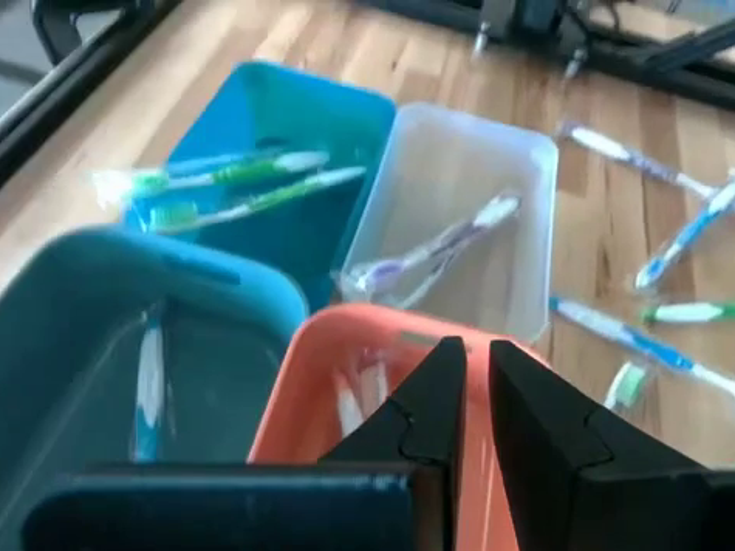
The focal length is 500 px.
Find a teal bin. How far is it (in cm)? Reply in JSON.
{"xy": [34, 381], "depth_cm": 26.5}
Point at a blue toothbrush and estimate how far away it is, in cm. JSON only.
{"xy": [723, 201], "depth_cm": 48.3}
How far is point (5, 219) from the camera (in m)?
0.347
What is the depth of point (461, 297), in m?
0.378
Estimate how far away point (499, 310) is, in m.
0.378
